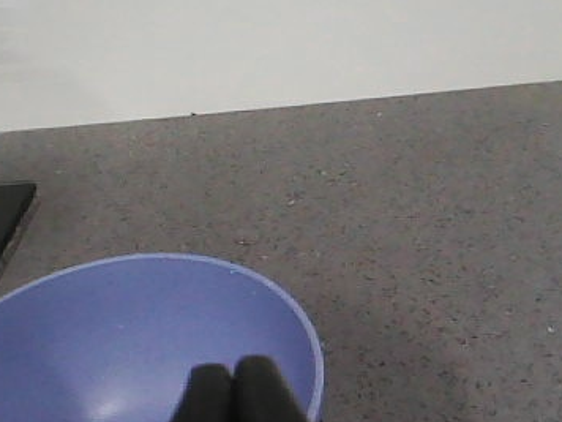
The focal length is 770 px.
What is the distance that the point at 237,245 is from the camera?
46.1 cm

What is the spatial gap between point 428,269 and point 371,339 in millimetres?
65

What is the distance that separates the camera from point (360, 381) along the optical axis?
357 mm

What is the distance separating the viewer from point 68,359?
1.078 feet

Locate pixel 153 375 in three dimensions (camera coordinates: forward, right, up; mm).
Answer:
(337, -56, -72)

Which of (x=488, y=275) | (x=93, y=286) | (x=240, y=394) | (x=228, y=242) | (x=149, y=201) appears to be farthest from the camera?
(x=149, y=201)

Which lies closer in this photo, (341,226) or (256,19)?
(341,226)

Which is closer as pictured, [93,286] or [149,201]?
[93,286]

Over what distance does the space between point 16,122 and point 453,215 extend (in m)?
0.368

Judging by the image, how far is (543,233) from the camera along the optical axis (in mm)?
444

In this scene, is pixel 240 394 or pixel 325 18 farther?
pixel 325 18

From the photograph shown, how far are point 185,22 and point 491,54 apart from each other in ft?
0.785

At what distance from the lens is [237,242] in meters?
0.463

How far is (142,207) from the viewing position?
509mm

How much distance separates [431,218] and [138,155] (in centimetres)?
22.6

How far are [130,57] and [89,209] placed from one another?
151 mm

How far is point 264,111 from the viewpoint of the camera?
2.020ft

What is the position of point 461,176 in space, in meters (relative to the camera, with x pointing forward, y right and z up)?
(0.505, 0.116, 0.022)

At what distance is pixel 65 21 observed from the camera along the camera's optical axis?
1.929 ft

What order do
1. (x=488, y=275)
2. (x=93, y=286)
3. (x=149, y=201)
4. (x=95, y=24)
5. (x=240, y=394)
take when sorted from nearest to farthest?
(x=240, y=394)
(x=93, y=286)
(x=488, y=275)
(x=149, y=201)
(x=95, y=24)

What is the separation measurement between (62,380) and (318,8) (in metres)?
0.369

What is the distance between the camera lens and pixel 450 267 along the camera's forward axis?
423 millimetres

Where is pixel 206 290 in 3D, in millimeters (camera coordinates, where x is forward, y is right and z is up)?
(323, -32, -33)
